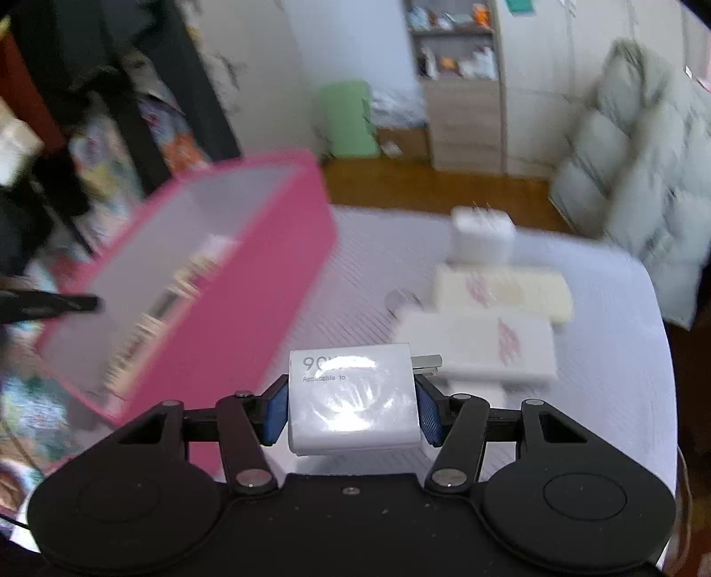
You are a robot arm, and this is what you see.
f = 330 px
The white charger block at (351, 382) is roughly 5 centimetres across.
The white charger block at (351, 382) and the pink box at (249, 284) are 15 centimetres apart.
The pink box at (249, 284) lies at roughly 24 centimetres from the camera.
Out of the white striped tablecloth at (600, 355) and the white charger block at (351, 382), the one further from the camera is the white striped tablecloth.
